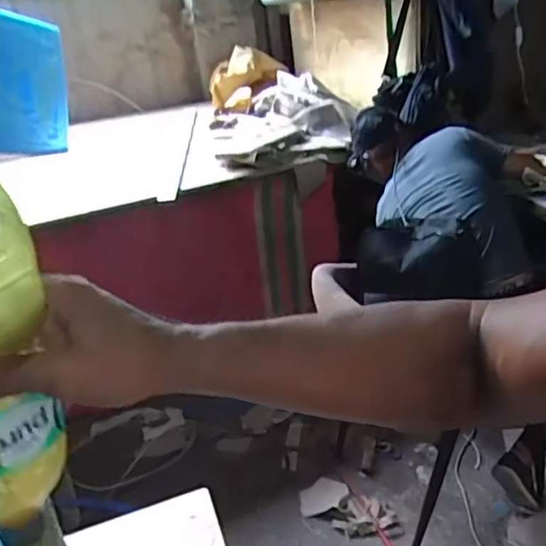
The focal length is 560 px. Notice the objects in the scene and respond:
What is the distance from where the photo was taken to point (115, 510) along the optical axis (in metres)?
1.840

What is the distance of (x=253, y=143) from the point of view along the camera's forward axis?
7.046ft

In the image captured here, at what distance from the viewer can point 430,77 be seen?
6.568 ft

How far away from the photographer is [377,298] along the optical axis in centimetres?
137.6

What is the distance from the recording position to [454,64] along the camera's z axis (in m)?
1.980

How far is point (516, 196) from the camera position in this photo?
158.0 centimetres

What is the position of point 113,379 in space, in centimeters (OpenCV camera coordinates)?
(-9.1, 6.6, 34.2)

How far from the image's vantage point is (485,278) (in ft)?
5.017

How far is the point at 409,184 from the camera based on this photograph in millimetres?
1691

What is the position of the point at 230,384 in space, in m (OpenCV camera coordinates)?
(-0.025, 0.076, 0.368)

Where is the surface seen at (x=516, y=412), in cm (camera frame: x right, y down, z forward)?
(16.5, 9.5, 34.7)

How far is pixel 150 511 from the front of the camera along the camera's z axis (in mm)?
1105
